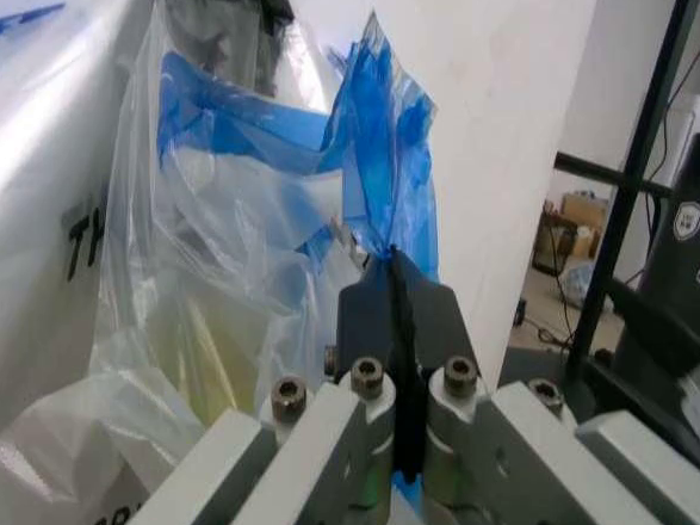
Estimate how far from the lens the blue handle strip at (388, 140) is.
12.5cm.
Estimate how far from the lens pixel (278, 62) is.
27.5cm.
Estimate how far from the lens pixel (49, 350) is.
20.6cm.
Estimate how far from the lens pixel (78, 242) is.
20.6cm.
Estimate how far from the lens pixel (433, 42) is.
38.8cm.
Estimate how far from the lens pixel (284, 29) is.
27.4cm.
